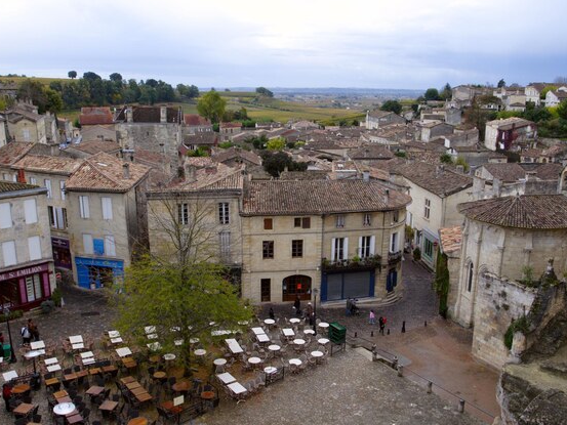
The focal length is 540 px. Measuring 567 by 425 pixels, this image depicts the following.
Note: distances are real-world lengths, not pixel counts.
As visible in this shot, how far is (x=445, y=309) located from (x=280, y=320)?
10.2 metres

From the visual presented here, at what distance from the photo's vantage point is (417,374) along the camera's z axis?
25948 millimetres

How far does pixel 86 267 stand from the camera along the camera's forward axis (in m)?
36.2

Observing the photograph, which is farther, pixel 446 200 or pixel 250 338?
pixel 446 200

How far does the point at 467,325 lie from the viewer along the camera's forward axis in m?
31.4

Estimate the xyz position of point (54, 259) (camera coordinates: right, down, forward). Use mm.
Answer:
(-16295, 3363, 38518)

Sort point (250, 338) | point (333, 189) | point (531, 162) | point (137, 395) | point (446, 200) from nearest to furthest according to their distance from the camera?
point (137, 395), point (250, 338), point (333, 189), point (446, 200), point (531, 162)

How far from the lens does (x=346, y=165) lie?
58057 mm

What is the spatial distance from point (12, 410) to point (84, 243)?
15.8m

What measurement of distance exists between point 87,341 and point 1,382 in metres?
4.75

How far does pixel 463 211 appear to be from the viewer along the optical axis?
3064 centimetres

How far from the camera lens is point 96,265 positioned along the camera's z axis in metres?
35.9

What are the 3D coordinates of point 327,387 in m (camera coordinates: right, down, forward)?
(1.98, 7.86, 24.09)

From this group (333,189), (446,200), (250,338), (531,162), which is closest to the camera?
(250,338)

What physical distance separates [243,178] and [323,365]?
13.8 meters

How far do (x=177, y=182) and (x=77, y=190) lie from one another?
20.9 feet

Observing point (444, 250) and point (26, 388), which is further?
point (444, 250)

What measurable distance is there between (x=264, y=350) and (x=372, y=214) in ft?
39.9

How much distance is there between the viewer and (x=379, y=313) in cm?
3428

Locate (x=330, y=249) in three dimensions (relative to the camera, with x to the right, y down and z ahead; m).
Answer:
(3.04, 2.38, 34.63)

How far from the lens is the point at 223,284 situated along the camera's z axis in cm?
2478

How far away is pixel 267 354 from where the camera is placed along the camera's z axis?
26.7 metres

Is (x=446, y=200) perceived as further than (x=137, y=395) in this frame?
Yes
